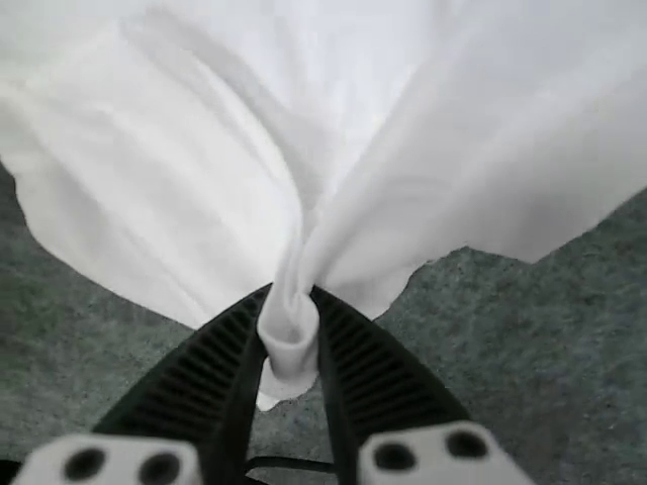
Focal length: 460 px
**At what distance from the camera does the spot at (151, 61) appear?**
It's roughly 0.132 m from the lens.

**Give me the depth of the spot at (574, 325).**
Roughly 0.172 m.

**What's the extra depth of the spot at (620, 367) beyond the spot at (435, 124)?**
It's 0.047 m farther away.

